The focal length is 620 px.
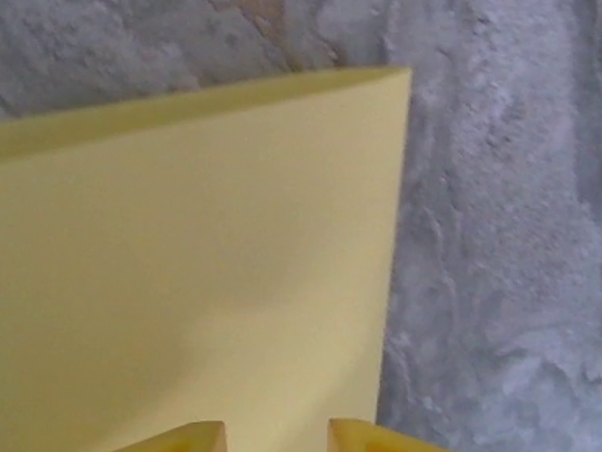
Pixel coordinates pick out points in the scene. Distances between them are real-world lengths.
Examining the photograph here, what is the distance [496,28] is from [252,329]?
8.9cm

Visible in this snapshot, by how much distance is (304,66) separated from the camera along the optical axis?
11.1 centimetres

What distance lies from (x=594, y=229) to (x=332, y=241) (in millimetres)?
134

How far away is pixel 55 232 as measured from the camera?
0.09 metres

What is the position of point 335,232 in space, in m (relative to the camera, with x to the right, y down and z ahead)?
(0.007, 0.001, 0.128)

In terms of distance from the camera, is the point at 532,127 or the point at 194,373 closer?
the point at 194,373

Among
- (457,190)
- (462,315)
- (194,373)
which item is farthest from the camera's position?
(462,315)

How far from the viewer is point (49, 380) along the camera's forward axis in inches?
3.71

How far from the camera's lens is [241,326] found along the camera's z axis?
11.9 cm

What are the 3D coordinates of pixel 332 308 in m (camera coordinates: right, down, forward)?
(0.007, 0.018, 0.137)

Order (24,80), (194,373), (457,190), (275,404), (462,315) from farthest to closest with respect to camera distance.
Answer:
(462,315)
(457,190)
(275,404)
(194,373)
(24,80)

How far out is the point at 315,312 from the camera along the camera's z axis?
0.437 feet

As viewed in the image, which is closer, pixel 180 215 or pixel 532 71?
pixel 180 215

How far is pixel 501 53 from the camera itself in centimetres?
14.9

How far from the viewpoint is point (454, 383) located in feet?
0.64

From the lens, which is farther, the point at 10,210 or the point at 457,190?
the point at 457,190

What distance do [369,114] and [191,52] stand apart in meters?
0.04

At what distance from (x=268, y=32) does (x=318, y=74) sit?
0.01 metres

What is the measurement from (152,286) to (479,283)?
11.2 cm

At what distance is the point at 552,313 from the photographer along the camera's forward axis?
225mm

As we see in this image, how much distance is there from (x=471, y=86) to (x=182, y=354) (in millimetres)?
90

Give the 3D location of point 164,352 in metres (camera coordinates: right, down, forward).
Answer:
(-0.024, 0.023, 0.108)

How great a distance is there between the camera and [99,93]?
8.8 cm
